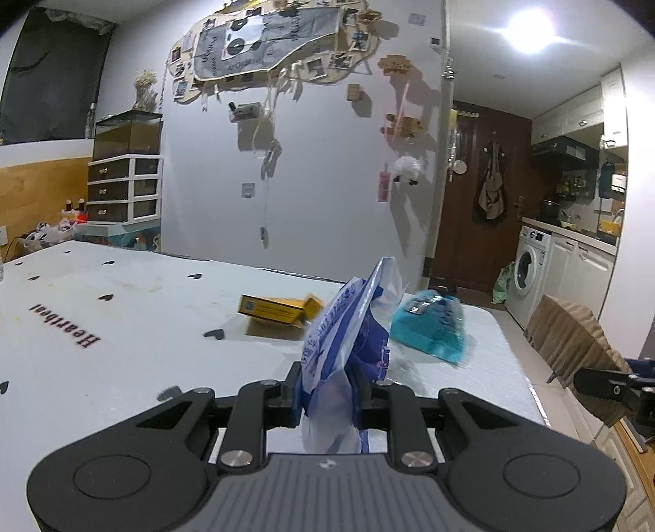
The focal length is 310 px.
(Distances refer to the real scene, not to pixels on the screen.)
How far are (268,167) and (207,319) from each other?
2.751 feet

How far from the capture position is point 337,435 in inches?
4.46

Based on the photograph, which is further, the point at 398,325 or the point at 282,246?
the point at 282,246

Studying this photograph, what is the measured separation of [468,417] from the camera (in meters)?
0.077

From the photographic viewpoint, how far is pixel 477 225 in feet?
9.049

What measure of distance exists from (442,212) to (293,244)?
2.207 meters

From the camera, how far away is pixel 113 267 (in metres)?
0.541

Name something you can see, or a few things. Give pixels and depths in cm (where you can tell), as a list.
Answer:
- crumpled blue-and-white plastic wrapper (352, 328)
- pale table (123, 336): 31.3 cm
- teal plastic packet (430, 331): 35.0 cm
- flat yellow cardboard box (274, 310): 35.5 cm

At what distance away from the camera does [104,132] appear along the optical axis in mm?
950

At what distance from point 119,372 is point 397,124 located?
0.985 metres

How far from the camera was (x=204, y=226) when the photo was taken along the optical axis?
1199mm

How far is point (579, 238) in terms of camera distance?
142.5cm

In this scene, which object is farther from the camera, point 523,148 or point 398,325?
point 523,148

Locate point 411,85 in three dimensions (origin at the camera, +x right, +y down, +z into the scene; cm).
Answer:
(28.0, -71.2, 80.9)

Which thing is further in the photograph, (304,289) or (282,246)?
(282,246)

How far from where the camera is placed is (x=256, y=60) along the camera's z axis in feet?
2.889

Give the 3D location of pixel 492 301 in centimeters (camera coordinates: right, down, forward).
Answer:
(166.7, 2.5, 277.6)

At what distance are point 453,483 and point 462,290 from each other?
10.544 ft
